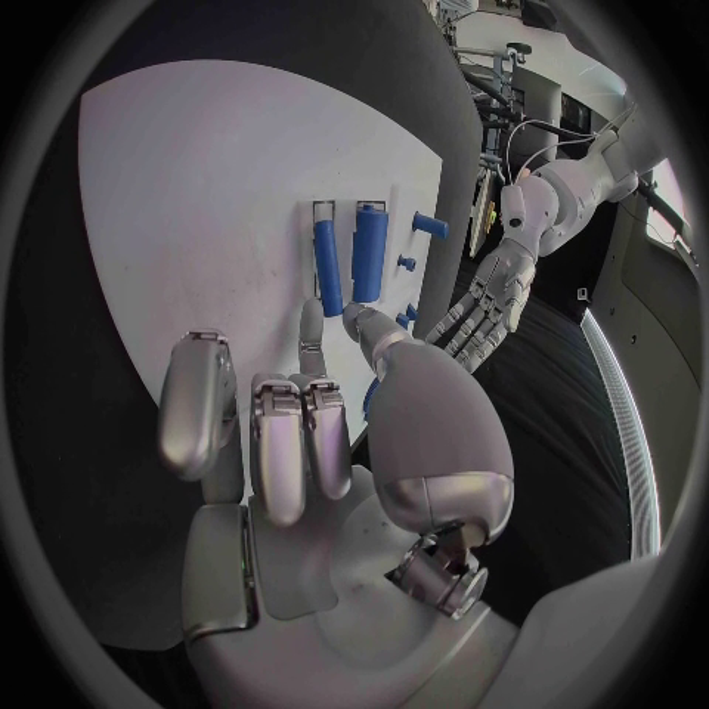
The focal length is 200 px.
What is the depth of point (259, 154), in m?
0.078
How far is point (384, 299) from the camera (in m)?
0.239
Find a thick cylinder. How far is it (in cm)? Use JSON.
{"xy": [368, 247], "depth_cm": 13.8}
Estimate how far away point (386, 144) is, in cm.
14.3
